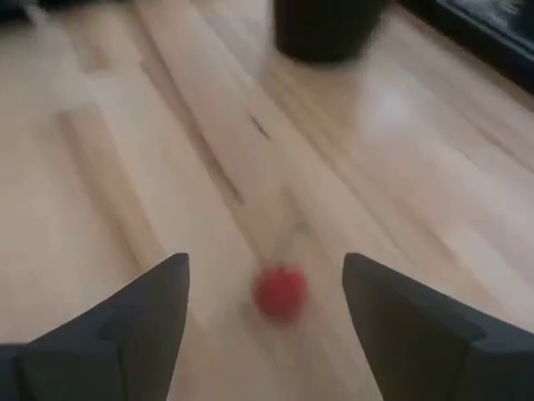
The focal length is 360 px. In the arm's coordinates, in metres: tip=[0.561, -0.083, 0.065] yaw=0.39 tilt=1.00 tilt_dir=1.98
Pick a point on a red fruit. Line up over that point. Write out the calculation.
Red fruit: pixel (279, 292)
Spot straight below the gripper: (264, 336)
Offset right in the image ≈ 0.007 m
Offset up in the image ≈ 0.018 m
Image right, in the arm's axes = (cos(yaw), sin(yaw)) = (cos(0.39), sin(0.39)) = (0.925, 0.380)
Image up, in the arm's axes = (-sin(yaw), cos(yaw)) = (-0.380, 0.925)
Move = offset right · image right + offset up · image up = 0.007 · (0.925, 0.380) + 0.018 · (-0.380, 0.925) = (0.000, 0.019) m
Goal = tip + move = (0.561, -0.083) + (0.000, 0.019) = (0.561, -0.064) m
Distance to move = √(0.000² + 0.019²) = 0.019 m
Lined up before moving (within 0.02 m)? 0.019 < 0.02, so yes
